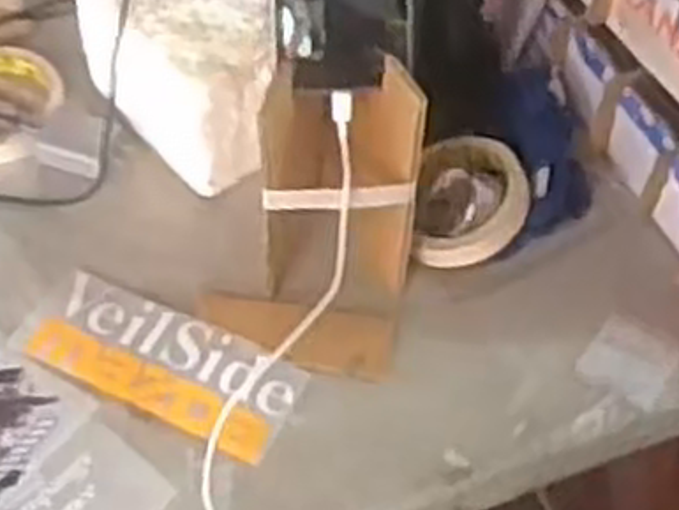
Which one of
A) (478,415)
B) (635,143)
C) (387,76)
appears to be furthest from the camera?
(635,143)

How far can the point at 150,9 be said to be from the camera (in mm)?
900

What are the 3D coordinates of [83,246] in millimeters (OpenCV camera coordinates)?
(-174, -6, 915)

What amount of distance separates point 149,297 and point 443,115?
0.238 m

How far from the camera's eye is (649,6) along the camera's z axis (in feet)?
2.895

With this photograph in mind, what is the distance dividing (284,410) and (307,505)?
0.239ft

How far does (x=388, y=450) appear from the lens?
0.817 m

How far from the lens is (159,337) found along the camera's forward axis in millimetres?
872

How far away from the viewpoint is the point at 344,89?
2.527ft

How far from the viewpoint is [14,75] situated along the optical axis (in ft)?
3.278

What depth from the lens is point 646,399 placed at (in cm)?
84.6

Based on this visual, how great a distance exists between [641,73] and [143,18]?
34.4 centimetres

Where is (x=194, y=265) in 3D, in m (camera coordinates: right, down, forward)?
(-0.098, 0.007, 0.908)

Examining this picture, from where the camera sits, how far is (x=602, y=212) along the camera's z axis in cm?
95.1

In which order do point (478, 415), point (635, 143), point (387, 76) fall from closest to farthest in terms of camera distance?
point (387, 76)
point (478, 415)
point (635, 143)

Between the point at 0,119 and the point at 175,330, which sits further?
the point at 0,119

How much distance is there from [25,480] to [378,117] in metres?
0.304

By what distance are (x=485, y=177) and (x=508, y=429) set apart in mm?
178

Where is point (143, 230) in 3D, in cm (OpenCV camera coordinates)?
(-13.5, -1.7, 92.4)

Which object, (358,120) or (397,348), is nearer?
(358,120)

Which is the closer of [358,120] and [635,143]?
[358,120]

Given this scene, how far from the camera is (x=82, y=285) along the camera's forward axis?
0.895m
